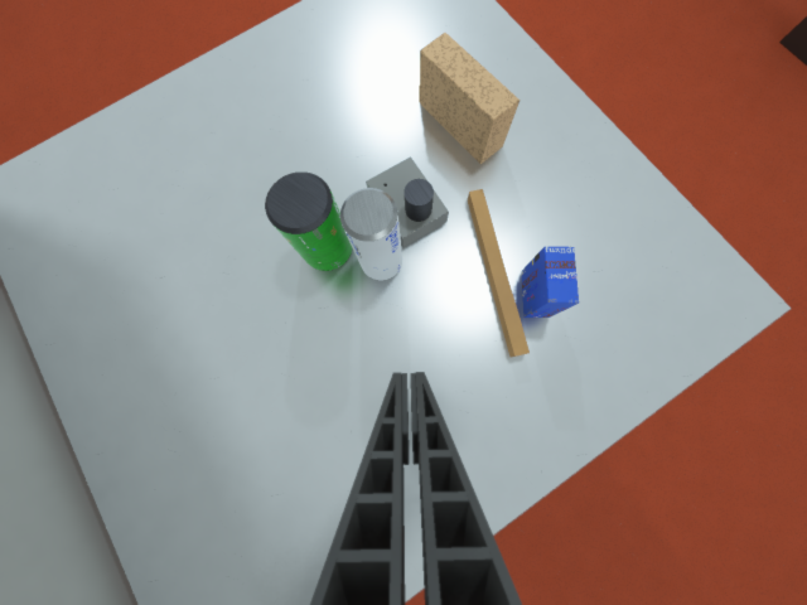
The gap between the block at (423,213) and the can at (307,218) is 0.050 meters.
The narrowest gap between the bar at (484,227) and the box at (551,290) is 0.011 meters.
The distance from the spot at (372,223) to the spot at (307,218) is 0.066 meters.
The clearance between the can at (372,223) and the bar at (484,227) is 0.099 meters.
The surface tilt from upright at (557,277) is 90°.
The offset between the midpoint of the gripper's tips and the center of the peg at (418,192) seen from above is 0.209 meters.
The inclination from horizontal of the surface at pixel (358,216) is 0°.
